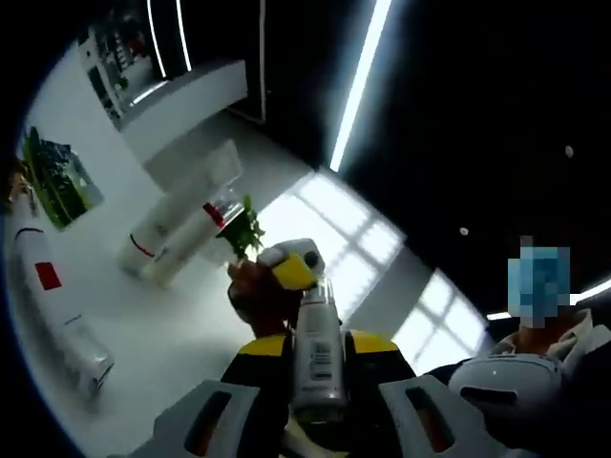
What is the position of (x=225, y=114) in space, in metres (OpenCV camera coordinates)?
(-1.844, -2.617, 3.271)

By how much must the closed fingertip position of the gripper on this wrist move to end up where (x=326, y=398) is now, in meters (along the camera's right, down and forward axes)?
(0.007, 0.014, -0.060)

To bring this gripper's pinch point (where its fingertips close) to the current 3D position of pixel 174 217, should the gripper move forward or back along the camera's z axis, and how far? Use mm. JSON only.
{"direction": "forward", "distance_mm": 59}

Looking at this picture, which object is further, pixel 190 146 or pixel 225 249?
pixel 190 146

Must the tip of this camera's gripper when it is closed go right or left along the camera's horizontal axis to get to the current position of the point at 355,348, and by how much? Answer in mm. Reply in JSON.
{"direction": "right", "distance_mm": 22}

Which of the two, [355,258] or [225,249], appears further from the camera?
[355,258]

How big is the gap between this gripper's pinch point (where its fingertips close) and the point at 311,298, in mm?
14

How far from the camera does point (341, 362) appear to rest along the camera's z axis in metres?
0.085

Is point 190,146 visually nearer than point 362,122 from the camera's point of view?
No

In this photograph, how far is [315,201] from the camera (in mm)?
2890

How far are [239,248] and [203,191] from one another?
854 millimetres

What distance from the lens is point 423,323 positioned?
7.790 ft

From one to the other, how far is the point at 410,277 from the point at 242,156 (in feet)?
10.448

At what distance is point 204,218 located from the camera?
0.795ft

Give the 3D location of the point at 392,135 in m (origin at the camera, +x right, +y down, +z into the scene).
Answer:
(0.943, -1.289, 2.091)

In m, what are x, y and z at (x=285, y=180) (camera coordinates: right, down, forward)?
(-0.433, -0.888, 2.877)

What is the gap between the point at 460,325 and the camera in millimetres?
2399

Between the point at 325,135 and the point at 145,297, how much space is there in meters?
3.168

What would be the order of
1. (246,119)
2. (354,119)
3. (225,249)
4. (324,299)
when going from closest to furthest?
(324,299)
(225,249)
(354,119)
(246,119)

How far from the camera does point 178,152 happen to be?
110.79 inches

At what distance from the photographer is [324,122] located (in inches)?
103.64

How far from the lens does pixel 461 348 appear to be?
7.438 ft

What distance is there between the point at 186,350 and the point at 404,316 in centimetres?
275.1

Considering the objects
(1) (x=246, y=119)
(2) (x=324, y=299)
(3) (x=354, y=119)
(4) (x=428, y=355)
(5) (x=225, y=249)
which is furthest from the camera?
(1) (x=246, y=119)

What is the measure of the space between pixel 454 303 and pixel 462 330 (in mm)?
501

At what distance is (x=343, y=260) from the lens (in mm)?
2631

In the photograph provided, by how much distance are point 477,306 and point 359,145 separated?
3329 mm
